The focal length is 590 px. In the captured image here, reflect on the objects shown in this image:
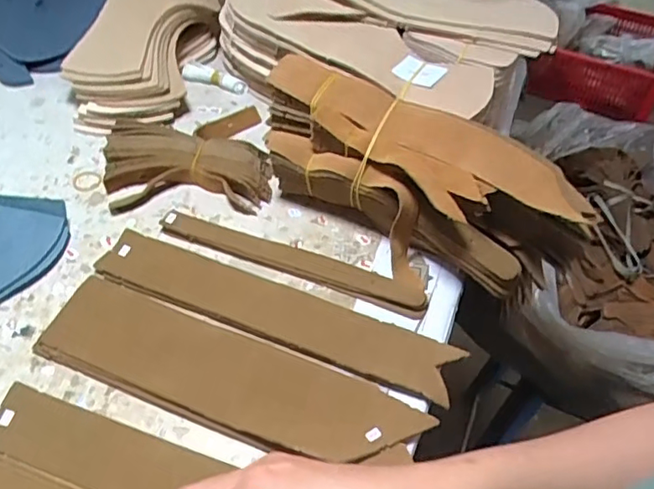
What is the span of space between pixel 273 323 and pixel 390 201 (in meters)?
0.111

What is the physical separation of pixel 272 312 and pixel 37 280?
6.36 inches

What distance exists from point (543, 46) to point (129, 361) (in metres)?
0.383

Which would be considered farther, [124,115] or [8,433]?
[124,115]

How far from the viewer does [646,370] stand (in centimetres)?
55.0

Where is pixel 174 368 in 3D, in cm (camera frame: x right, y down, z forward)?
(-8.9, 7.3, 34.5)

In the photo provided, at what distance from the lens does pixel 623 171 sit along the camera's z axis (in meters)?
0.771

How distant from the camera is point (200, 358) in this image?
35.1 cm

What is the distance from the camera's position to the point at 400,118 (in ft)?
1.323

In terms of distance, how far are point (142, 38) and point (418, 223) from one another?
291 millimetres

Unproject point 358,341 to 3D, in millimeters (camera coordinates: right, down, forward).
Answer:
(20, 61, 369)

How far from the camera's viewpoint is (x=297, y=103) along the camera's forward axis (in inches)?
16.58

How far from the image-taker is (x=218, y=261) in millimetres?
415

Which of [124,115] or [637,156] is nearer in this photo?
[124,115]

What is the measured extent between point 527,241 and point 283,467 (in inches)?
8.96

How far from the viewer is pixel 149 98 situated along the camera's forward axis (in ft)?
1.619

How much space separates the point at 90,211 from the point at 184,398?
0.182 m

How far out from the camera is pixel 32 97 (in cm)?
52.7

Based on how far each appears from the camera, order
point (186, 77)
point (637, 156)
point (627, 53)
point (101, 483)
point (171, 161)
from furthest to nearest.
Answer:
point (627, 53) > point (637, 156) > point (186, 77) > point (171, 161) > point (101, 483)

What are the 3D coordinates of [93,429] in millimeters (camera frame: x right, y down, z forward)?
(-132, 105, 334)

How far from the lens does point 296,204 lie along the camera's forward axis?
0.451 m

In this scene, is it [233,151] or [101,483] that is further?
[233,151]

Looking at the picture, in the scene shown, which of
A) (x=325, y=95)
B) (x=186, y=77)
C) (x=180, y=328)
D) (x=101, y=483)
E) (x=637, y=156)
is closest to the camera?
(x=101, y=483)
